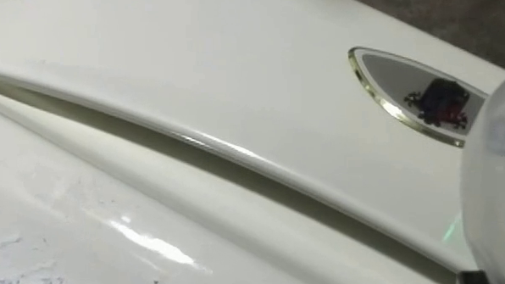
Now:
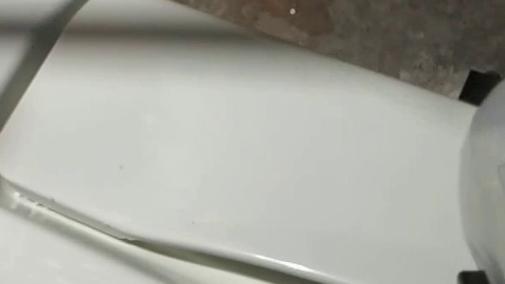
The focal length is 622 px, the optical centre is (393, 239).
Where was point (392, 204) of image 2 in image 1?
[258, 73]
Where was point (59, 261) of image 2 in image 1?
out of view
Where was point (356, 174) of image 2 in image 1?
[226, 41]
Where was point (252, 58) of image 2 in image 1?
out of view
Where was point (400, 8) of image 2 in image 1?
out of view
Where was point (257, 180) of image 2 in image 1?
[121, 33]
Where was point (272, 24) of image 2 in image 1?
out of view
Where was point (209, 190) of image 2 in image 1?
[68, 35]
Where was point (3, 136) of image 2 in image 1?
out of view
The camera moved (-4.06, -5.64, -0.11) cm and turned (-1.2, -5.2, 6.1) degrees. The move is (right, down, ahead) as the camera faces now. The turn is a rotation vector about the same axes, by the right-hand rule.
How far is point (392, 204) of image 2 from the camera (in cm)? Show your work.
Match in image 1: (258, 73)
Lens distortion: small
With the camera's turn undone = (258, 73) rotated by (1.2, 5.2, -6.1) degrees = (298, 74)
Parallax in y = 74 − 204 = -130 px
Pixels from centre = 74 − 239 = -165 px
Depth = (focal length × move down − pixels from centre × move ahead) / parallax = (622 × (-5.64) − (-165) × (-0.11)) / (-130) = (-3508.08 − 18.15) / (-130) = -3526.23 / (-130) = 27.1 cm
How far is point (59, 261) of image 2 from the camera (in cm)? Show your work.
Match in image 1: out of view, so can't triangulate
Estimated depth ≈ 26.1 cm
